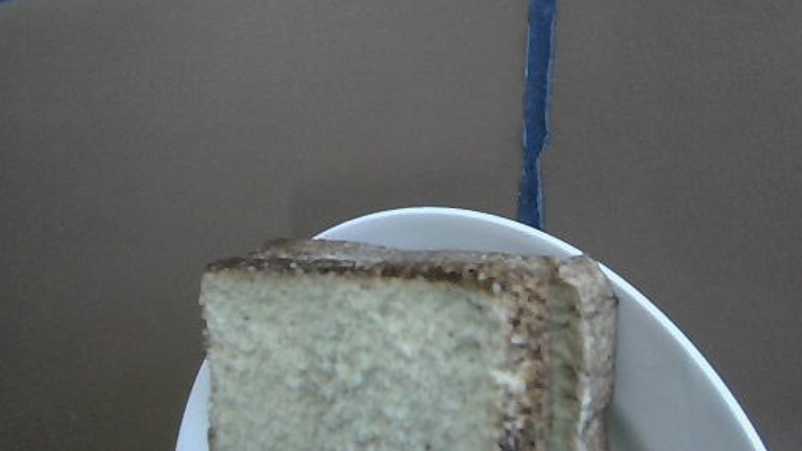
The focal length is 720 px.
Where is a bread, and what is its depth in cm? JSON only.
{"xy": [392, 382], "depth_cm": 15.6}
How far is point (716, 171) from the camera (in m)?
0.199
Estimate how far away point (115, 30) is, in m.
0.366
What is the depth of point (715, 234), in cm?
19.6
